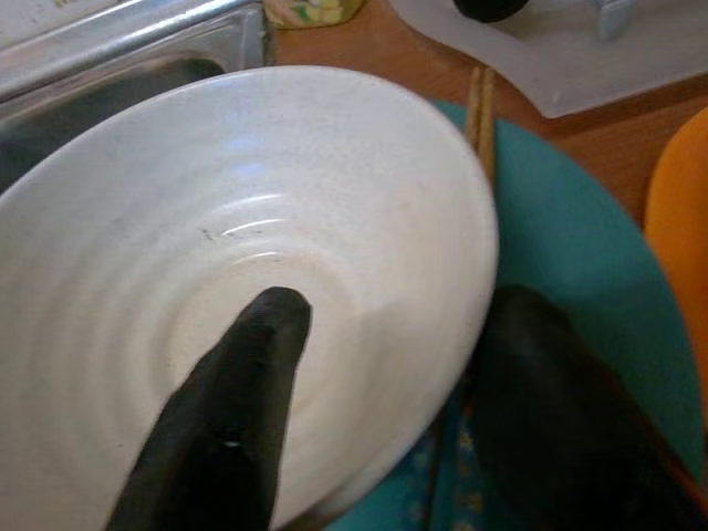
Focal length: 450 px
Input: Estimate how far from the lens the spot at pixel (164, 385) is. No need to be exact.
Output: 6 in
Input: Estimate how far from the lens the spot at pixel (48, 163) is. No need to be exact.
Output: 6 in
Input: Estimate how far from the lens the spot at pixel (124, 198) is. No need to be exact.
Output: 6 in
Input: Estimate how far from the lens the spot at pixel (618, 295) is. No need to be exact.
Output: 5 in
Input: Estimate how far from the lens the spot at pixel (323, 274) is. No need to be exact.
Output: 6 in
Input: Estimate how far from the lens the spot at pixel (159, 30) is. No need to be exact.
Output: 16 in
